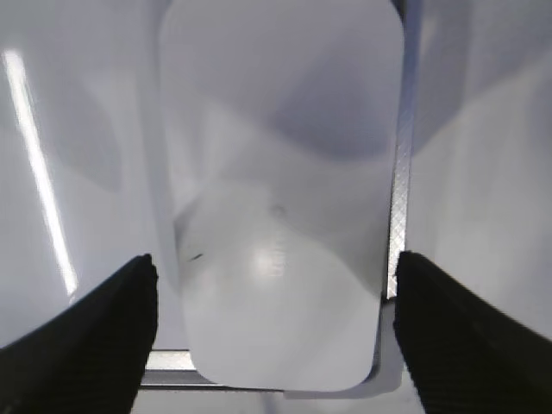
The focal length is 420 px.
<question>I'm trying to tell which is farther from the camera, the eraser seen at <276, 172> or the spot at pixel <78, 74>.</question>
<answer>spot at pixel <78, 74></answer>
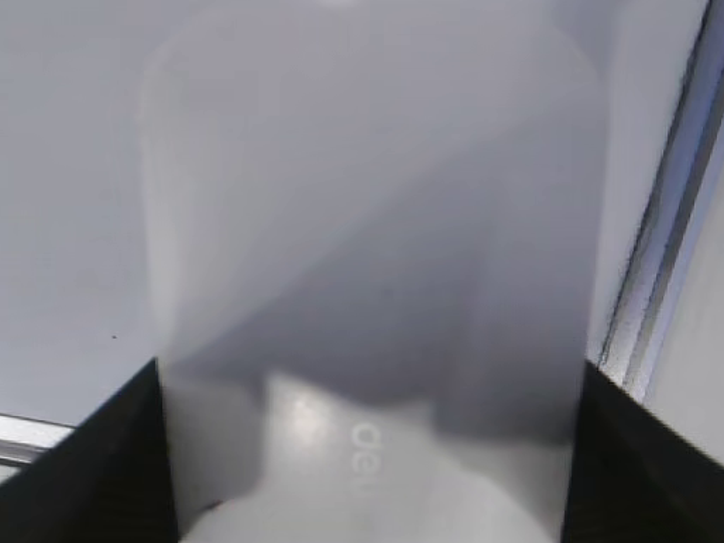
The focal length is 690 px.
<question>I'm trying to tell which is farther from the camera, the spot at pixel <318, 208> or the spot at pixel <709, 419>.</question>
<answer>spot at pixel <709, 419></answer>
